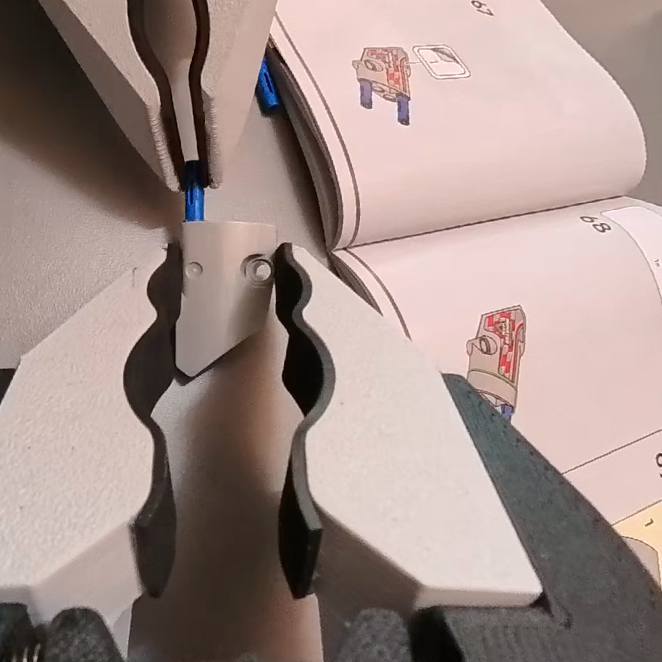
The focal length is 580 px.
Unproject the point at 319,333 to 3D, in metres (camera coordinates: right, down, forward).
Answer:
(-0.003, 0.000, 0.103)

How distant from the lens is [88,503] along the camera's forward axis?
68 millimetres

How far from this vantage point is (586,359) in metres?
0.189

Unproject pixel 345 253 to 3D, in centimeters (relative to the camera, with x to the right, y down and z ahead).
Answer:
(0.2, -2.3, 17.1)

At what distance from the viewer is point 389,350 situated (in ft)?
0.334

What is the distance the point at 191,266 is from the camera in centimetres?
13.9

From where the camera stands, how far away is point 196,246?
138 millimetres

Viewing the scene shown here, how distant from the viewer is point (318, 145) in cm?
17.2

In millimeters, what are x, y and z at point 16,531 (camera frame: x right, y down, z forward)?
(-37, 23, 64)

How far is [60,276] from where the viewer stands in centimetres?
13.5

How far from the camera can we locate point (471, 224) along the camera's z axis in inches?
7.69

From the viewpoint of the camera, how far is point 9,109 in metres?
0.138
